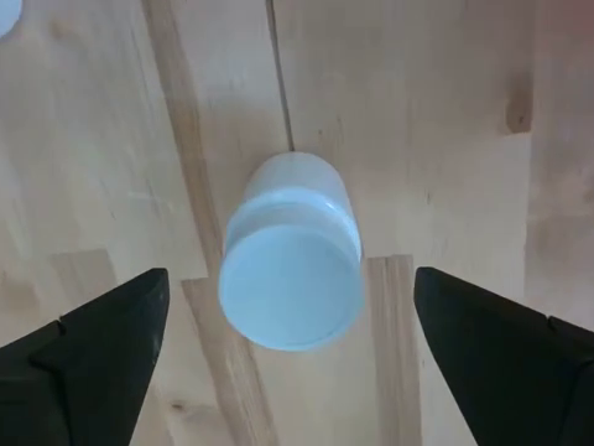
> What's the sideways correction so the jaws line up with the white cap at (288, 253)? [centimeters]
left 0.5
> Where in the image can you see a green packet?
not in frame
